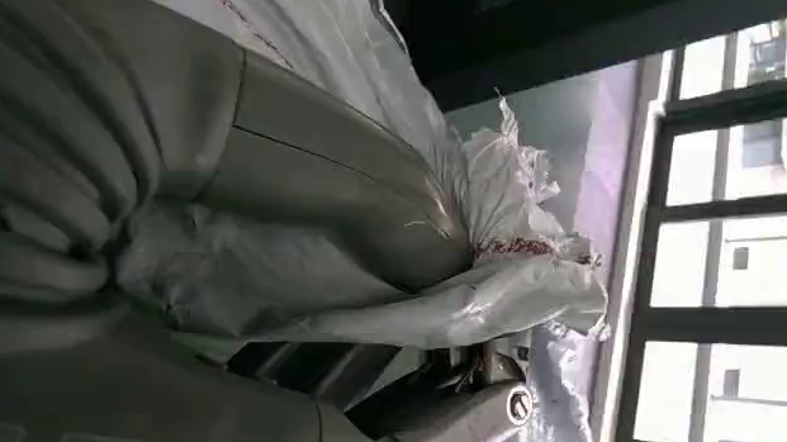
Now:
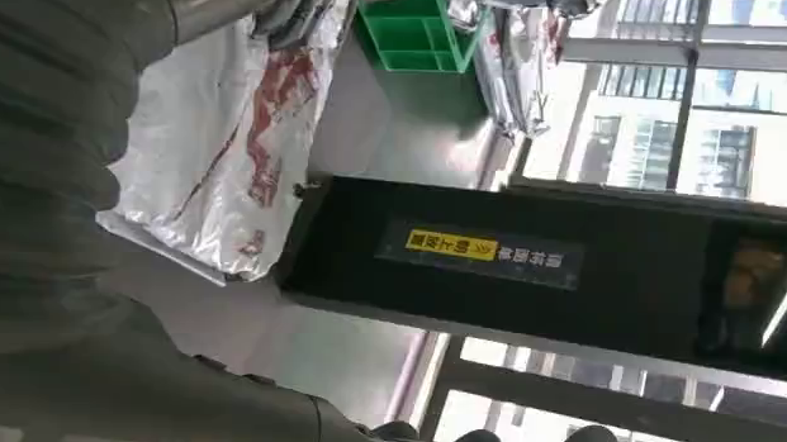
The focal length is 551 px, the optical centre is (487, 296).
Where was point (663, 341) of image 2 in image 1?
out of view
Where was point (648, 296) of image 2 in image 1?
out of view
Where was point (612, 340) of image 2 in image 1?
out of view
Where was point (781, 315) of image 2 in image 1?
out of view
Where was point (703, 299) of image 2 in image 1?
out of view
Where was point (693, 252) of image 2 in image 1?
out of view
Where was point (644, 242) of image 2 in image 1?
out of view
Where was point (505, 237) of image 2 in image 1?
out of view
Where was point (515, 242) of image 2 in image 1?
out of view
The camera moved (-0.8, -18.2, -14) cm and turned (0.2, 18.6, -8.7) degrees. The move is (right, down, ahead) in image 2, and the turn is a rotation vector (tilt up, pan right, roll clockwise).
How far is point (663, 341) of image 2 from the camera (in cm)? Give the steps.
In image 1: out of view, so can't triangulate
Estimated depth ≈ 45.0 cm
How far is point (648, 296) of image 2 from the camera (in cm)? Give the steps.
In image 1: out of view, so can't triangulate
Estimated depth ≈ 46.8 cm
